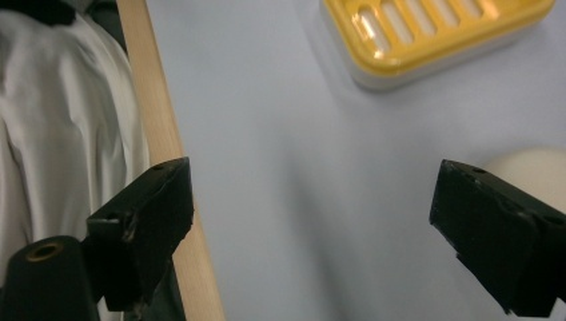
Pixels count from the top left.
### From the spot at x=263, y=199, how far is the spot at x=325, y=266 in inches?
2.3

### How much distance separates the camera from the spot at x=263, y=199 in inches?
7.8

### Pick the nearer of the spot at x=198, y=103 and the spot at x=154, y=186.
spot at x=154, y=186

